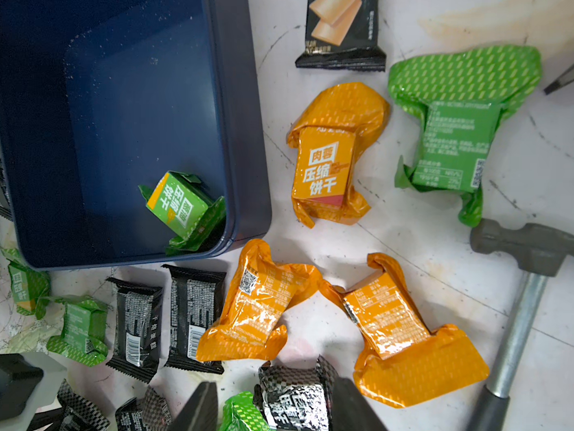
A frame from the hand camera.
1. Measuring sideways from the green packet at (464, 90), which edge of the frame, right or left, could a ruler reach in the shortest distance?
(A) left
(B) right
(B) right
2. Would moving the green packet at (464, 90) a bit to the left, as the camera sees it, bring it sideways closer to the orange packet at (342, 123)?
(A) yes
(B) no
(A) yes
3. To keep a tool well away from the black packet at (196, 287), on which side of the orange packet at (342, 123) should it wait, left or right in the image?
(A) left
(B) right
(B) right
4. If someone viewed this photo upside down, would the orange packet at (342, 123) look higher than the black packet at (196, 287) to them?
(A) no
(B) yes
(A) no
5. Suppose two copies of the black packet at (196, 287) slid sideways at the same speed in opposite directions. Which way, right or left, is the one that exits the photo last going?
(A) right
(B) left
(A) right
